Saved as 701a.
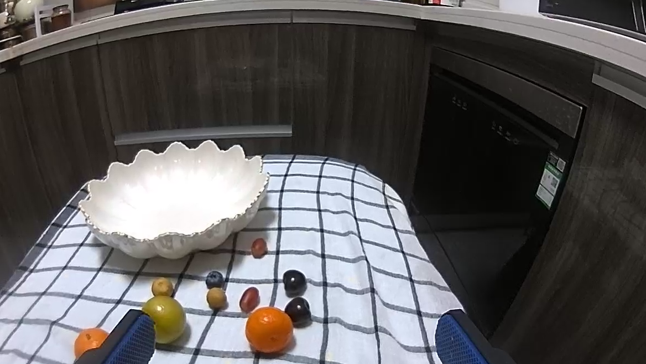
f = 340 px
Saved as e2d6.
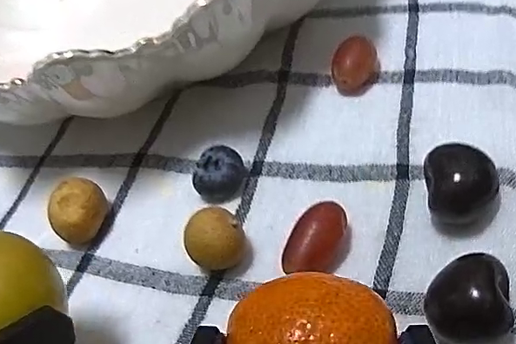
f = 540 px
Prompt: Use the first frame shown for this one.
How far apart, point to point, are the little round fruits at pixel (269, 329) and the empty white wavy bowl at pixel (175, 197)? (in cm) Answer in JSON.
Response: {"value_cm": 34.3}

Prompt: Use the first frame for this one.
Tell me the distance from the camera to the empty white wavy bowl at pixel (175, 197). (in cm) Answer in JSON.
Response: {"value_cm": 55.5}

